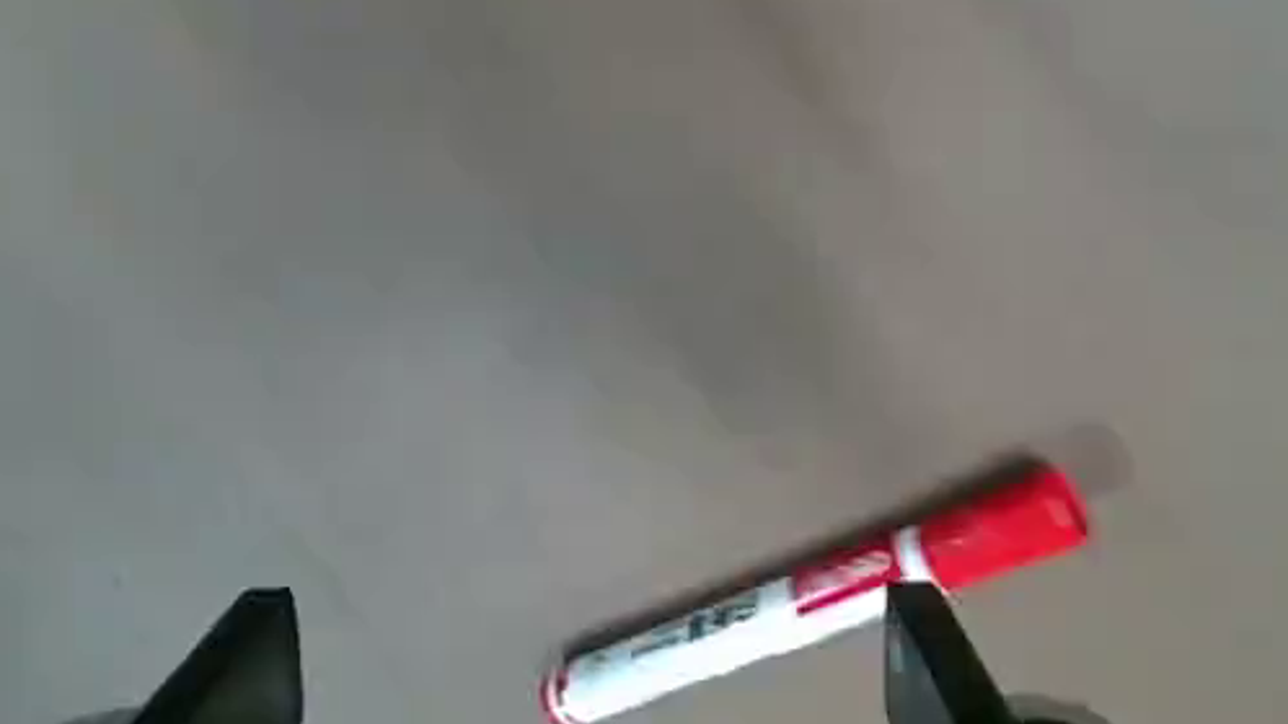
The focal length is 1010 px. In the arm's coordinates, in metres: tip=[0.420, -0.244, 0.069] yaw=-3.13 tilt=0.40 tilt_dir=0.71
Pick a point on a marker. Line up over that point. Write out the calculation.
Marker: pixel (1022, 521)
Where the gripper would land: (714, 383)
Error right in the image ≈ 0.065 m
Error up in the image ≈ -0.017 m
Image right, in the arm's axes = (cos(yaw), sin(yaw)) = (cos(-3.13), sin(-3.13)) = (-1.000, -0.012)
Image up, in the arm's axes = (-sin(yaw), cos(yaw)) = (0.012, -1.000)
Move = error right × image right + error up × image up = 0.065 × (-1.000, -0.012) + (-0.017) × (0.012, -1.000) = (-0.065, 0.016) m
Goal = tip + move = (0.420, -0.244) + (-0.065, 0.016) = (0.355, -0.228) m
Distance to move = √((-0.065)² + 0.016²) = 0.067 m
Already lined up (within 0.02 m)? 0.067 ≥ 0.02, so no
